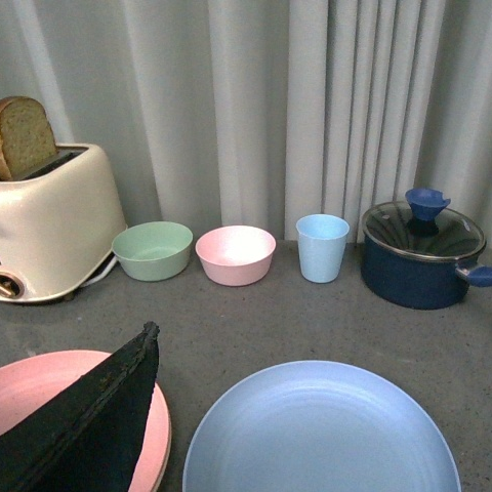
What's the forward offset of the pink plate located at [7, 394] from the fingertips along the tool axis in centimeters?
roughly 19.4 centimeters
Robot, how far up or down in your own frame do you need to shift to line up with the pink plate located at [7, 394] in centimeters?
down by 24.9 centimeters
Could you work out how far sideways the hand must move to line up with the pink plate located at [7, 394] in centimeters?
left by 28.5 centimeters
